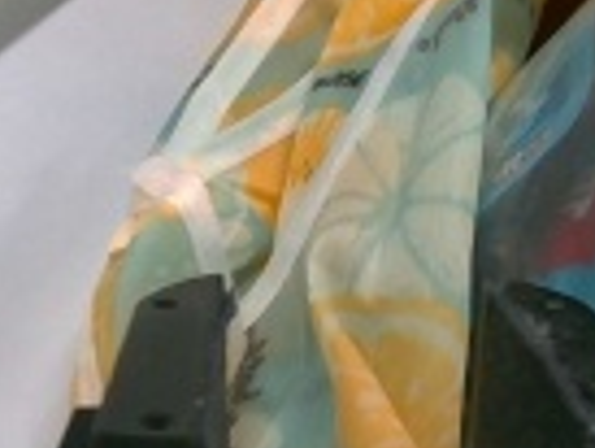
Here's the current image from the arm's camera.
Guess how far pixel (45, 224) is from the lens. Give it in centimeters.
17.8 cm
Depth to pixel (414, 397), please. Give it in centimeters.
10.8 cm
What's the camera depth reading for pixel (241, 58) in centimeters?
19.0 cm
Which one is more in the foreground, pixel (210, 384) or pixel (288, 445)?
pixel (210, 384)
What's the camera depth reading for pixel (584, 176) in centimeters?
11.8 cm
